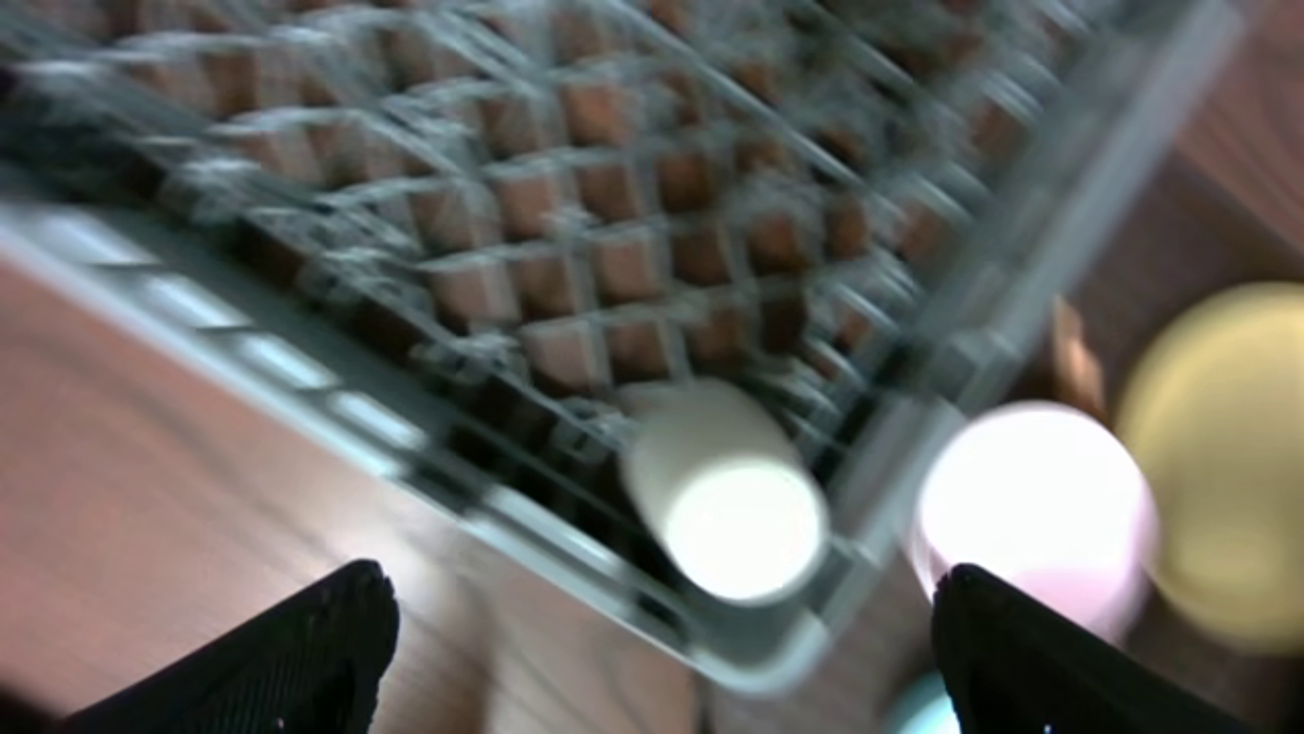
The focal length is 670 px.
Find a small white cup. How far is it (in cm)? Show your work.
Position in the image: (722, 490)
Edges: (660, 543), (795, 449)
Apparent size = √((795 - 660)² + (543 - 449)²) = 165 px
Actual size ≈ 6.1 cm
Depth = focal length · actual size / apparent size = 670 · 6.1 / 165 = 24.8 cm
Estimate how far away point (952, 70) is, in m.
0.328
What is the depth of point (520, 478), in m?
0.308
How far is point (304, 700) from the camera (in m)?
0.076
